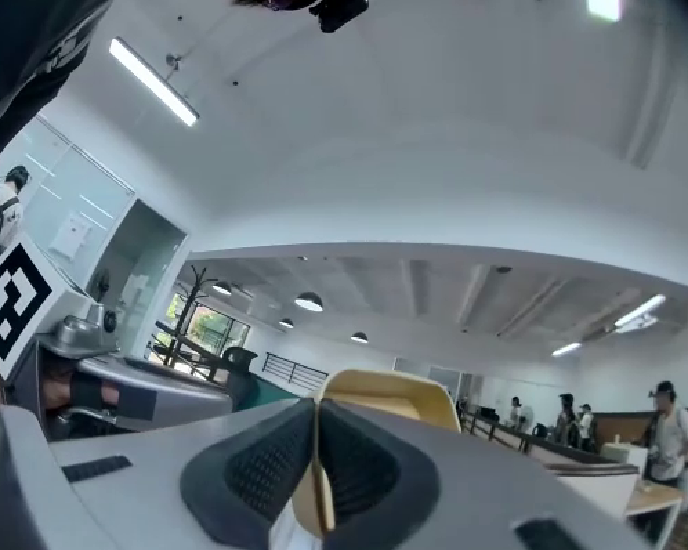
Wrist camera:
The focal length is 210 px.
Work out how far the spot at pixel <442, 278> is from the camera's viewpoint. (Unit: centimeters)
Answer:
about 389.4 centimeters
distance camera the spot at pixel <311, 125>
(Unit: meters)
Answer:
about 2.111 meters
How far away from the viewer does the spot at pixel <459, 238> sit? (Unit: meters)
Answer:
about 1.204 meters
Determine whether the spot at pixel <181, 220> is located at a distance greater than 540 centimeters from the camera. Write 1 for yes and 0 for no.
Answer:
0
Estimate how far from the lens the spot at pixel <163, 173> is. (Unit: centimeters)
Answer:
about 214.9 centimeters
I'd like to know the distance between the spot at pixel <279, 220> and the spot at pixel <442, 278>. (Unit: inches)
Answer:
about 126.1 inches
